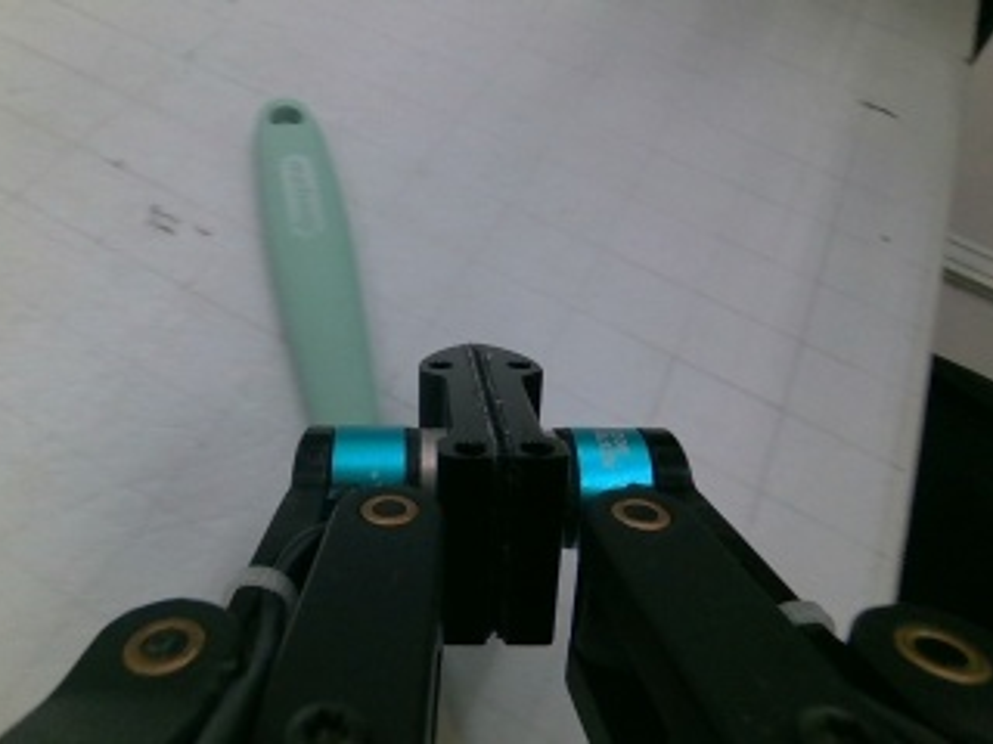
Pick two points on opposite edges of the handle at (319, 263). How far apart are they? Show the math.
Physical size: about 1.9 cm
Edges: (267, 274), (356, 256)
Size in the image = sqrt((356 - 267)^2 + (274 - 256)^2) = 91 px
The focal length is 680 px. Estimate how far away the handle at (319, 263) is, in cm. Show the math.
Depth = focal length * physical size / size in the image = 680 * 1.9 / 91 = 14.2 cm
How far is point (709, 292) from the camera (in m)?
0.15
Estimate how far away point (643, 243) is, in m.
0.16
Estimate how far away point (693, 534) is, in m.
0.07
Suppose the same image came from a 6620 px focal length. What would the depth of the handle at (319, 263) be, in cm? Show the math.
Depth = focal length * physical size / size in the image = 6620 * 1.9 / 91 = 138.2 cm
